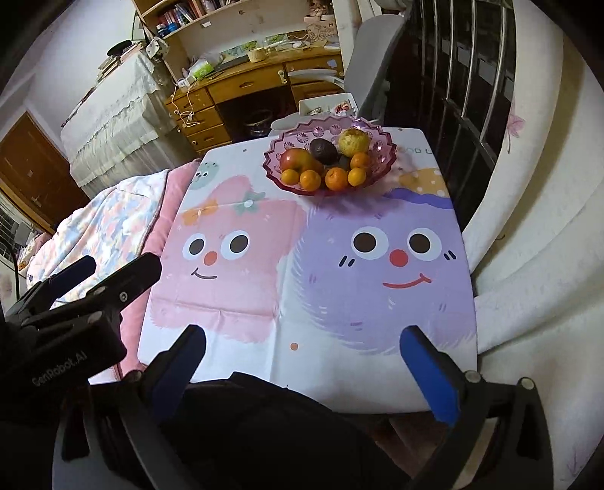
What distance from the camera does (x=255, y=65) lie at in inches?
36.22

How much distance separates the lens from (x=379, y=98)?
60.8 centimetres

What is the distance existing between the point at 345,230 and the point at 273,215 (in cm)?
15.3

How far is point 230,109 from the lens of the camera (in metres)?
1.30

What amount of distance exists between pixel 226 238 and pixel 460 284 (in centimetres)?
45.9

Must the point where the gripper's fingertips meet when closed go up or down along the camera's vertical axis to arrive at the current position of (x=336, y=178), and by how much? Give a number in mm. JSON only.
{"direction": "up", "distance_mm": 183}

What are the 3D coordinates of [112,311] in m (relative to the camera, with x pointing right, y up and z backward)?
(-0.086, -0.023, -0.076)

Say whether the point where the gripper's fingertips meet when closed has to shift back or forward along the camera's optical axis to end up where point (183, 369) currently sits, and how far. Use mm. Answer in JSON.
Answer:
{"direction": "back", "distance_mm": 41}

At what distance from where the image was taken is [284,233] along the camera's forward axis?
440 millimetres

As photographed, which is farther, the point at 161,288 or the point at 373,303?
the point at 161,288

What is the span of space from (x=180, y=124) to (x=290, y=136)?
4.125 feet

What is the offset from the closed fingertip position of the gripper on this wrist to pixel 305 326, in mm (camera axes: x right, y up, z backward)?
(3, -69, -225)

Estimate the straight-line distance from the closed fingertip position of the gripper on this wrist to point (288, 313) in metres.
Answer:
0.25

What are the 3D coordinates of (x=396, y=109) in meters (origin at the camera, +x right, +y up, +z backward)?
(0.404, 0.650, -0.783)

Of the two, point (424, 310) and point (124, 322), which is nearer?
point (424, 310)

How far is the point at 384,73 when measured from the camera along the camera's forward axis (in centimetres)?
44.5

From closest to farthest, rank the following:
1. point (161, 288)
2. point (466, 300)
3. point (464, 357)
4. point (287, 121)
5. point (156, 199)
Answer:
point (464, 357) → point (466, 300) → point (161, 288) → point (287, 121) → point (156, 199)

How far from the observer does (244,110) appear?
1.47m

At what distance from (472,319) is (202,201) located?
64.0 centimetres

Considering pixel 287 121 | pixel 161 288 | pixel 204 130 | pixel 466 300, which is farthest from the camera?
pixel 204 130

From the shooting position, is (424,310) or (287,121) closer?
(424,310)

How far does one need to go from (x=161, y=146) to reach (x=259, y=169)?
129.4 centimetres

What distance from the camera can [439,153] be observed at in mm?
651

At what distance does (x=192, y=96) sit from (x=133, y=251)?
103.9 centimetres

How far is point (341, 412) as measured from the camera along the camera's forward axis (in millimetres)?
284

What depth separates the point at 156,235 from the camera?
2.376 feet

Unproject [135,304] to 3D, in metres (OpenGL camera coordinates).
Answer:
(-0.553, -0.149, -0.609)
